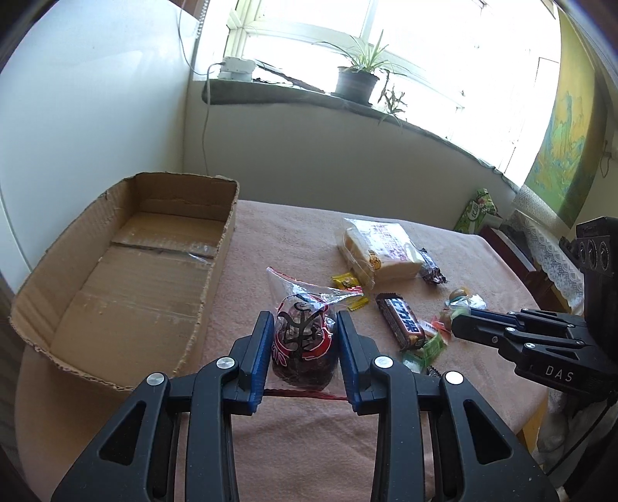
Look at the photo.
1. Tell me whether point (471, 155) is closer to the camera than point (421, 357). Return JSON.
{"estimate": false}
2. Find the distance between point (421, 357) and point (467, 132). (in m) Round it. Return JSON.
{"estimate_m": 2.03}
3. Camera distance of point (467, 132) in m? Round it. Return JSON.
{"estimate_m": 1.40}
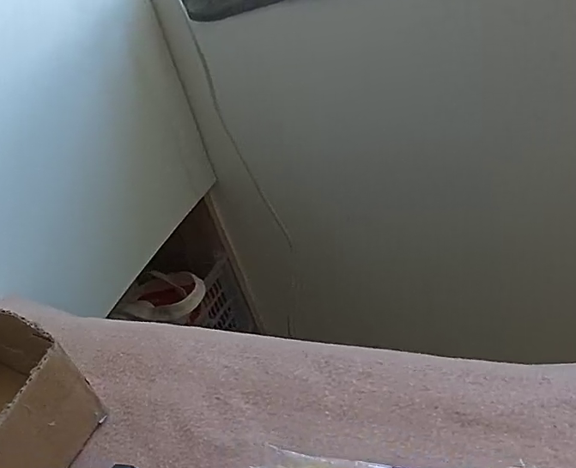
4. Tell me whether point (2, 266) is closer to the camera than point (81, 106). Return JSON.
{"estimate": true}
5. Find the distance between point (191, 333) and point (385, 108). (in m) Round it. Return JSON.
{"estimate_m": 0.38}
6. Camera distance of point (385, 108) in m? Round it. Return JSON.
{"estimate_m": 0.59}
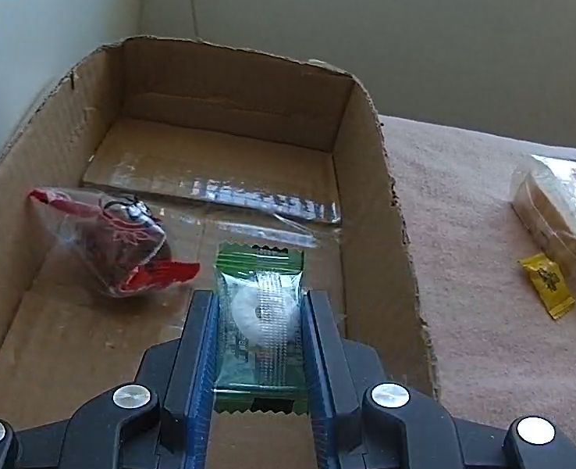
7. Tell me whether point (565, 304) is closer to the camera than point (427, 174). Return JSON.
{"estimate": true}
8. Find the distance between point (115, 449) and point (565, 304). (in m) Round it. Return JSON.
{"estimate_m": 0.30}
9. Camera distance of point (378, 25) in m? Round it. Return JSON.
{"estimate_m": 0.70}
